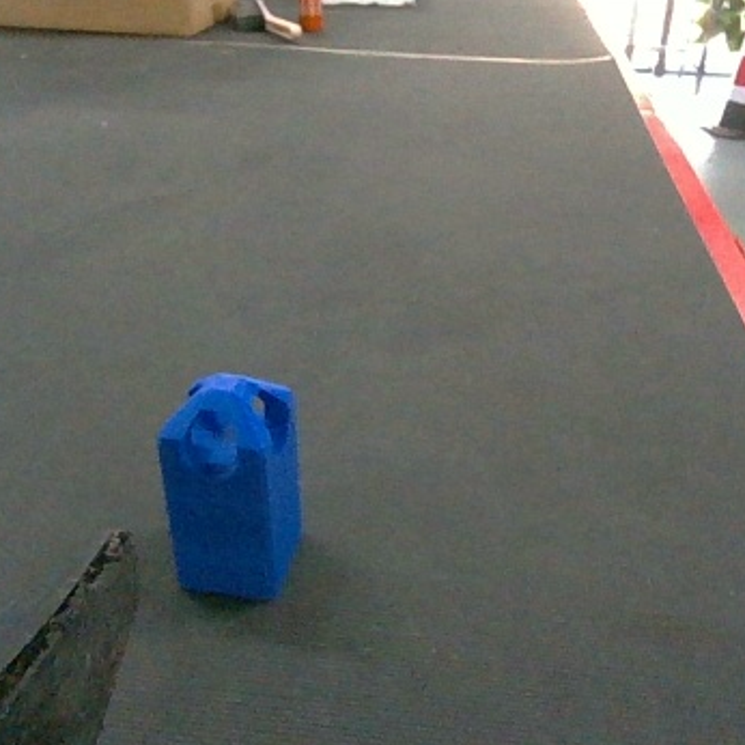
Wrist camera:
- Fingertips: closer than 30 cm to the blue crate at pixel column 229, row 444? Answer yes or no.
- yes
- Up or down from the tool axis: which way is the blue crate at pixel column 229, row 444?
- down
